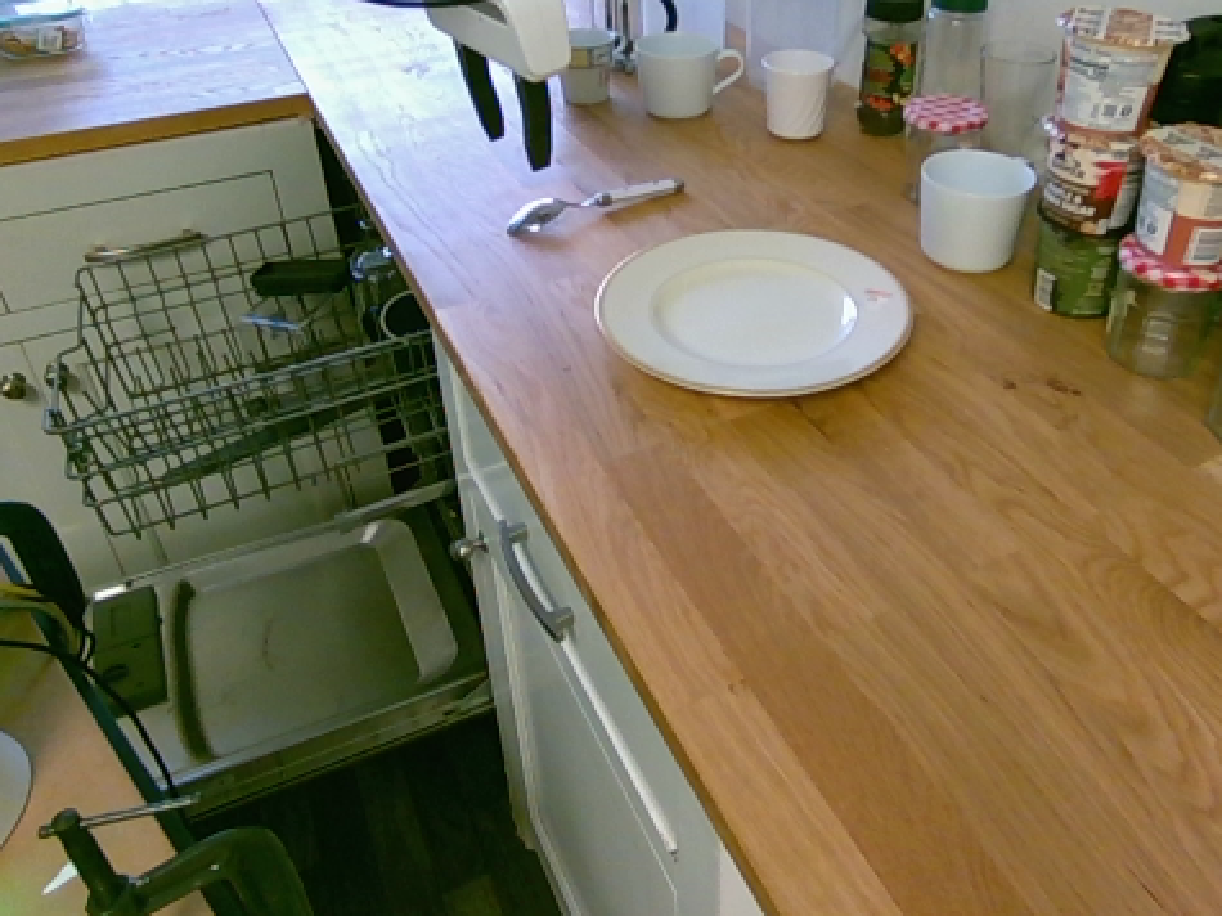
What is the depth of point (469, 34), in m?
0.833
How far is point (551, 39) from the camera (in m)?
0.758
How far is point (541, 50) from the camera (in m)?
0.757
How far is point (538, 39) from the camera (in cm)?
75.3
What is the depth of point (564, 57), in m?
0.771
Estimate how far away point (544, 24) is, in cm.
75.1
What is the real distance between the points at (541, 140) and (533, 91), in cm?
4.8
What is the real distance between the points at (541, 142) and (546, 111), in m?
0.029
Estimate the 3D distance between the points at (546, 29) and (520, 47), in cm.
2.4
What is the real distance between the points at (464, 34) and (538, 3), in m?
0.126
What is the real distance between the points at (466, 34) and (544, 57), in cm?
11.6
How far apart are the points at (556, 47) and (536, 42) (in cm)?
1.8
